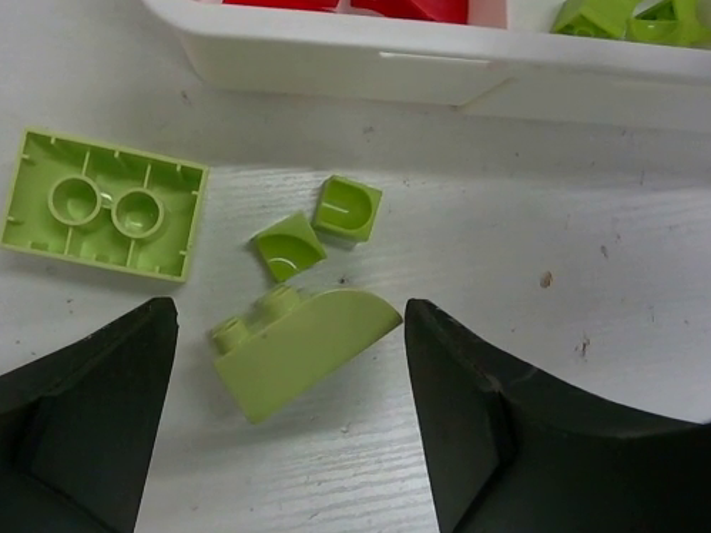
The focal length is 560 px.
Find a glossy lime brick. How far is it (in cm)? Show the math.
Pixel: (111, 207)
Edge pixels: (12, 186), (196, 226)
Span in the image = sqrt((196 - 12)^2 + (226 - 186)^2) = 188 px
Real span ≈ 4.7 cm
Depth = focal length * real span / span in the image = 560 * 4.7 / 188 = 14.0 cm
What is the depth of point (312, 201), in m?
0.175
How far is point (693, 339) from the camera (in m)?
0.198
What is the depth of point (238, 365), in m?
0.138
